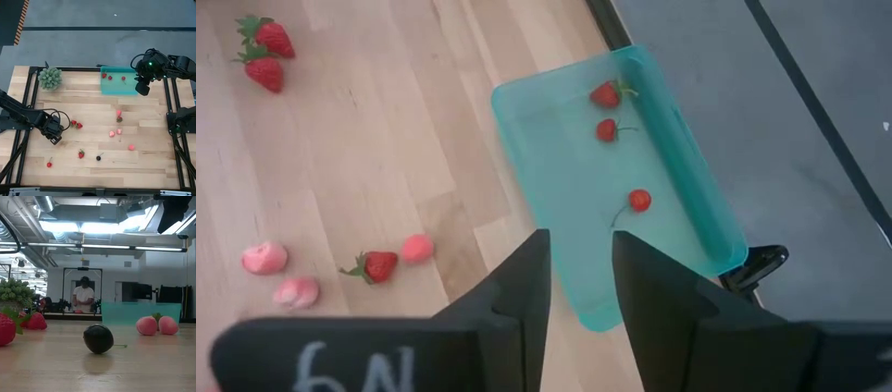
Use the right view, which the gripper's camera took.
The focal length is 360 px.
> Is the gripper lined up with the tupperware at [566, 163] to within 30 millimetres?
No.
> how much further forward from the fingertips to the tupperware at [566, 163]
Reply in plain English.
Still 303 millimetres.
